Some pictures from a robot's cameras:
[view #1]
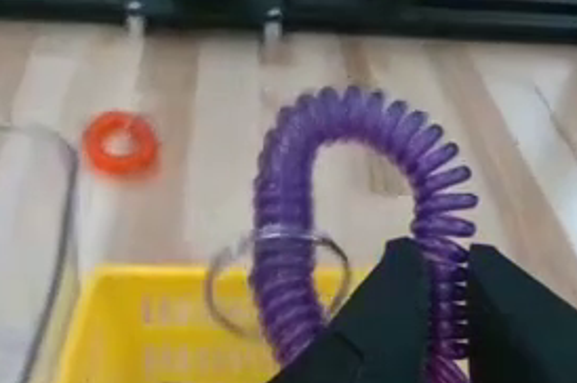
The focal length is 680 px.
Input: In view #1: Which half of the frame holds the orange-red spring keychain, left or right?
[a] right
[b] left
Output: b
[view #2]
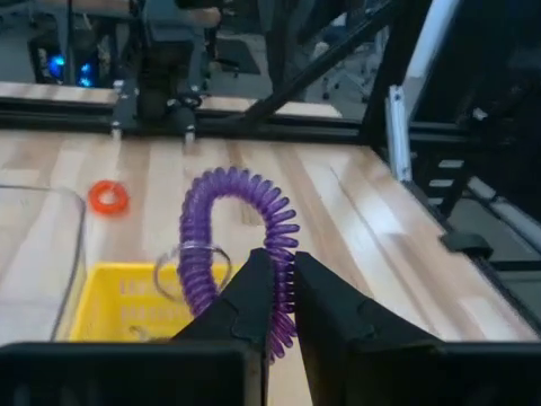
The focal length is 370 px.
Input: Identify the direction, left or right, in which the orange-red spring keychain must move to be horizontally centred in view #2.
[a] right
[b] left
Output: a
